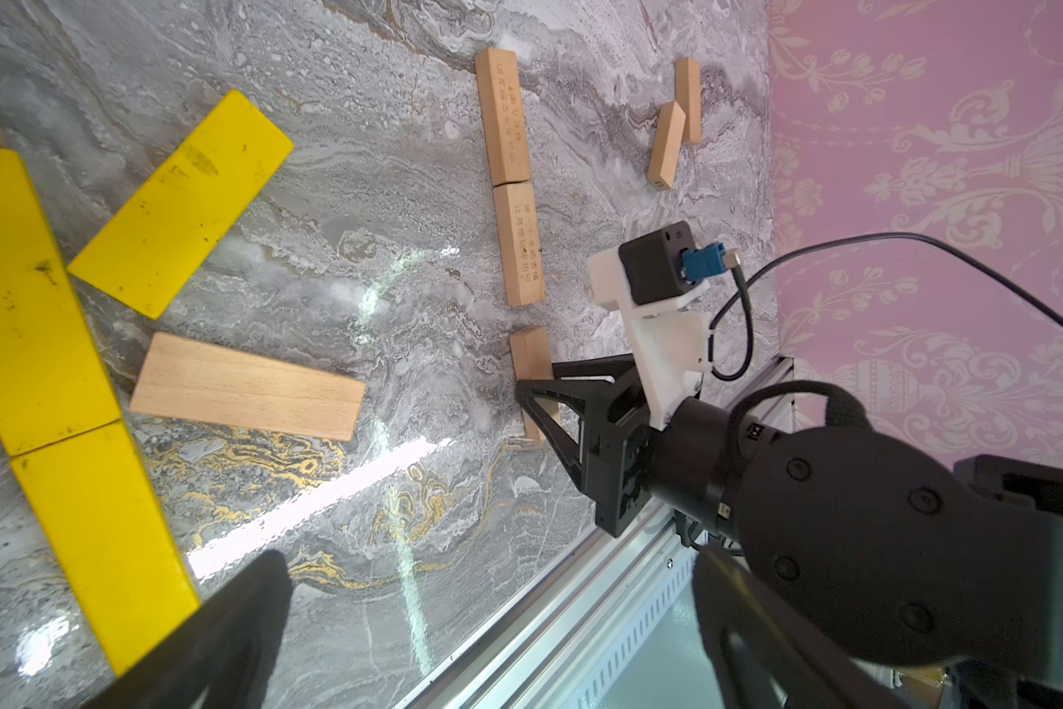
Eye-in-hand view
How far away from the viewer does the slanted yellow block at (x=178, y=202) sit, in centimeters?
About 16.2 centimeters from the camera.
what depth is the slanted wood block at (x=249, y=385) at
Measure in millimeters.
Estimated at 180 millimeters.
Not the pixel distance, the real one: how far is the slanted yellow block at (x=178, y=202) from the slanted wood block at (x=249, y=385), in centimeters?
Best guess: 7.3 centimeters.
